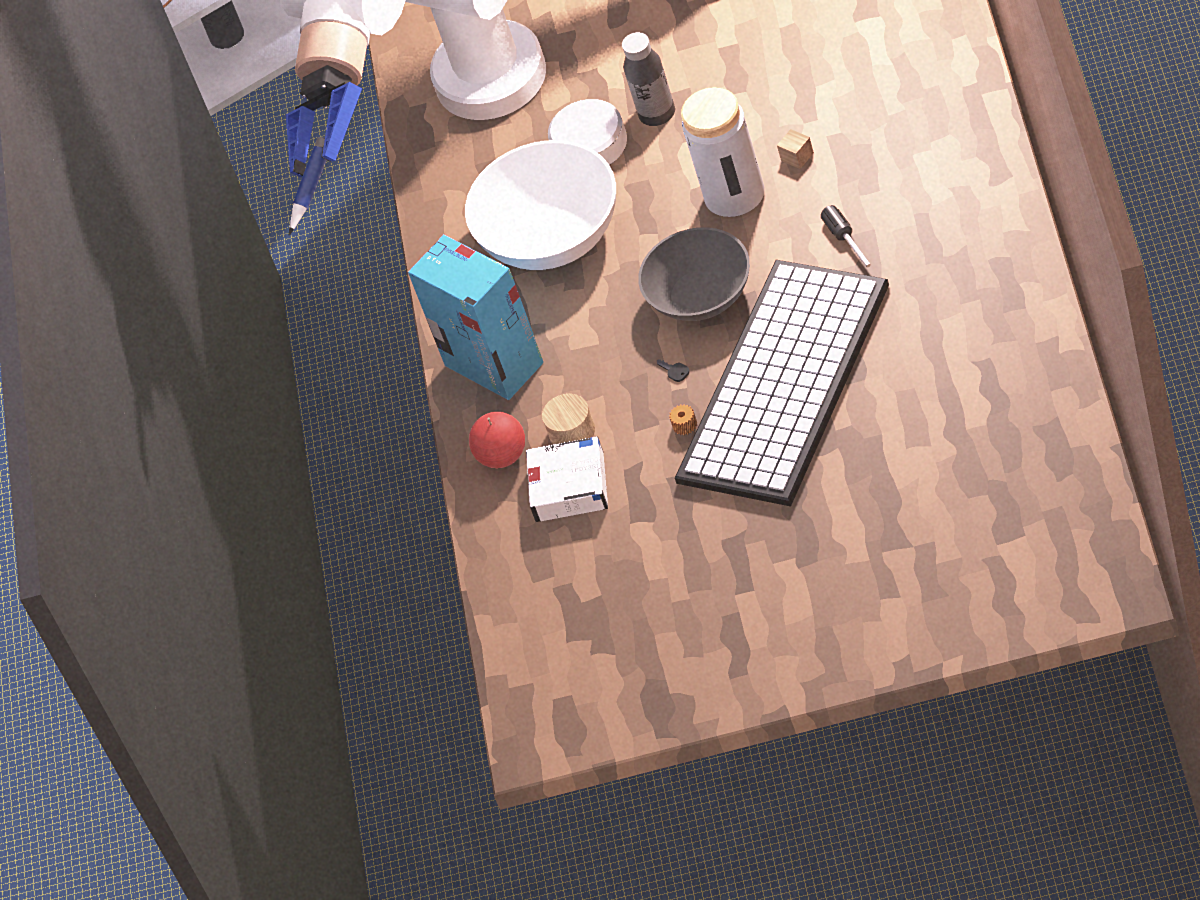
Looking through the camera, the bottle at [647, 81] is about 4.67 m away.
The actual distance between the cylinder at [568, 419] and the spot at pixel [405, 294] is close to 1.47 m.
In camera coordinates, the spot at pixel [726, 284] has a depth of 4.56 m.
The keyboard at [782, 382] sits 4.45 m from the camera.
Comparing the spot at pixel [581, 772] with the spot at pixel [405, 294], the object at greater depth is the spot at pixel [405, 294].
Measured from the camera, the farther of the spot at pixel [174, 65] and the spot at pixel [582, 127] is the spot at pixel [174, 65].
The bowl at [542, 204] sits 4.69 m from the camera.
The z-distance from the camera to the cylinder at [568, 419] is 4.46 m.
